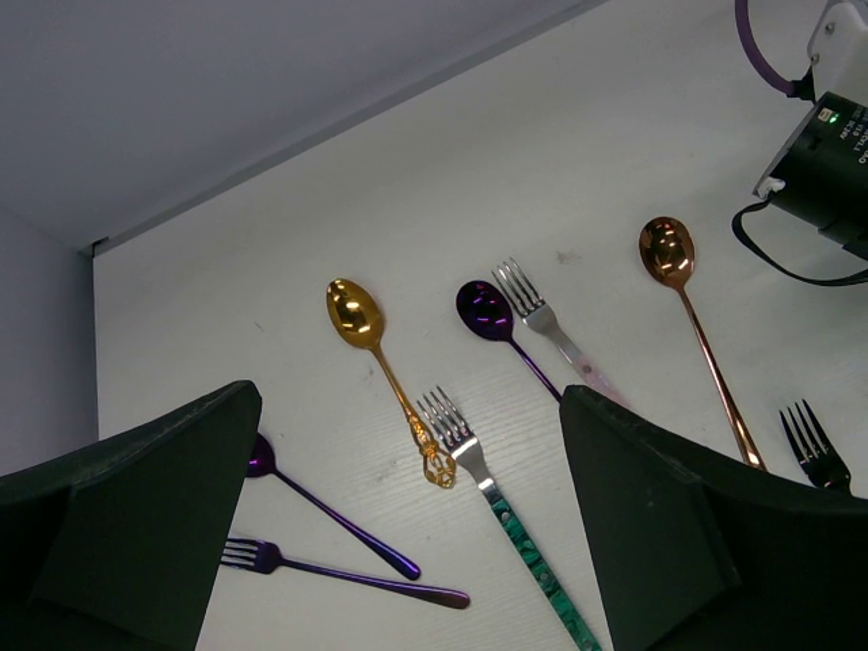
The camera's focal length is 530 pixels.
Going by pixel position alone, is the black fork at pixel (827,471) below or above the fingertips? below
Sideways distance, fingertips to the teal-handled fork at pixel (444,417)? right 0.017m
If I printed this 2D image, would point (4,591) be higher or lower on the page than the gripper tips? lower
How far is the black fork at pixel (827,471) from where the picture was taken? 0.335m
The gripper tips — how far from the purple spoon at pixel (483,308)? 0.286m
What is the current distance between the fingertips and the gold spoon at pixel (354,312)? 0.315m
